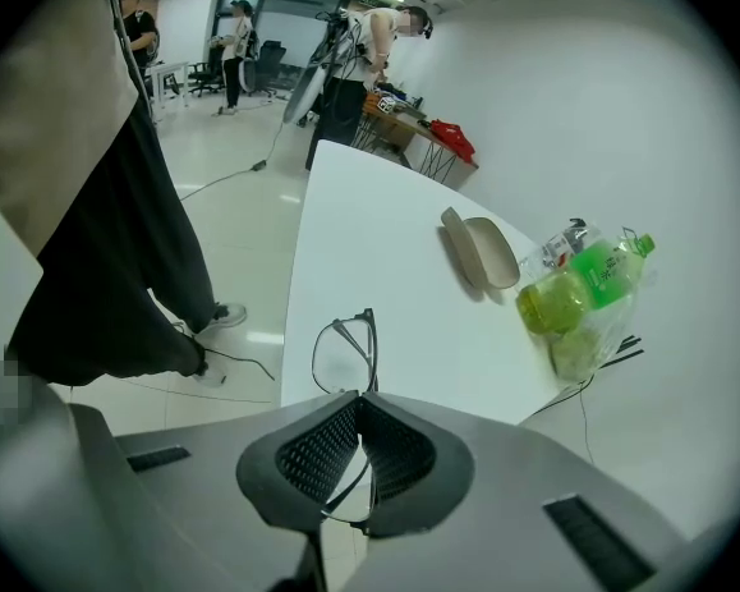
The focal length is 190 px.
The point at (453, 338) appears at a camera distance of 25 cm.
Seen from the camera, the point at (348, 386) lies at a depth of 16 cm.
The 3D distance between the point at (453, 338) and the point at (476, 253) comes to 14 cm.
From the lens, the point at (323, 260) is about 22 cm away.
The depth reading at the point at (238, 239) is 99 cm.
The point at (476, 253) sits 28 cm from the camera.
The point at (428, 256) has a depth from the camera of 31 cm.
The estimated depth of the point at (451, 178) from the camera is 159 cm.
